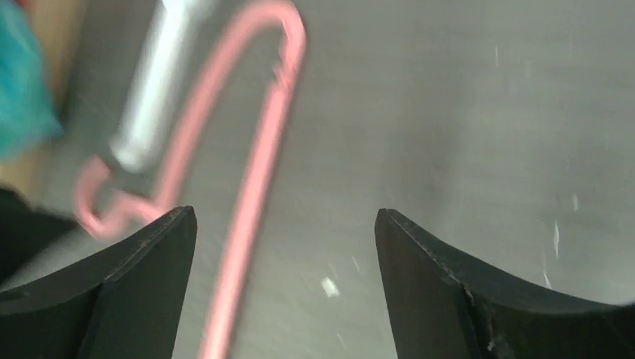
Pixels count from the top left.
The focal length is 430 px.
Is the camera closer to point 602,179 than to point 416,103? (Y/N) Answer: Y.
Which object, point 359,254 or point 36,172, has more distance to the camera? Answer: point 36,172
How far do you reckon point 36,172 is from point 313,316, in centimetres? Answer: 38.0
Point 313,316 is how far from the camera, in centimetres? Answer: 33.6
How far from the camera would you say point 358,133 is, in centimetres? Answer: 34.1
